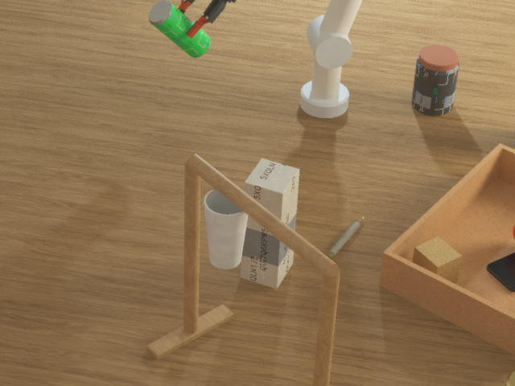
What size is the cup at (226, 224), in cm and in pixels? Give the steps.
True span: about 10.7 cm
Opposite edges: (224, 197), (231, 268)
Span in the image = sqrt((231 - 224)^2 + (268 - 197)^2) = 71 px
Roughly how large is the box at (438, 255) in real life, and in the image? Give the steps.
True span: about 7.8 cm
Opposite edges: (418, 246), (460, 266)
Span in the image = sqrt((460 - 418)^2 + (266 - 246)^2) = 47 px
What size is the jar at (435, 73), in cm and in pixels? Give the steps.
True span: about 14.0 cm
Opposite edges: (430, 115), (440, 45)
Span in the image = sqrt((440 - 430)^2 + (115 - 45)^2) = 71 px
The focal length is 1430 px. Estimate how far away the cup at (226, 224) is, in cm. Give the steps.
Distance = focal length * true span / span in the image = 1430 * 10.7 / 71 = 215.5 cm
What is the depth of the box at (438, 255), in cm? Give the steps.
Distance = focal length * true span / span in the image = 1430 * 7.8 / 47 = 237.3 cm
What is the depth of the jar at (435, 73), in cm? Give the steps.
Distance = focal length * true span / span in the image = 1430 * 14.0 / 71 = 282.0 cm
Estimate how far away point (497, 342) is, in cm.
235.6
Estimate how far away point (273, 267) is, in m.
2.420
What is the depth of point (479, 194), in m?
2.665
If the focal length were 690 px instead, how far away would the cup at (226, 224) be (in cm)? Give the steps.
Distance = focal length * true span / span in the image = 690 * 10.7 / 71 = 104.0 cm
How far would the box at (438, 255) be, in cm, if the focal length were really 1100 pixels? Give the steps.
Distance = focal length * true span / span in the image = 1100 * 7.8 / 47 = 182.6 cm
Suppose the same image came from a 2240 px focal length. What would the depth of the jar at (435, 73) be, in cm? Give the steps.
Distance = focal length * true span / span in the image = 2240 * 14.0 / 71 = 441.7 cm
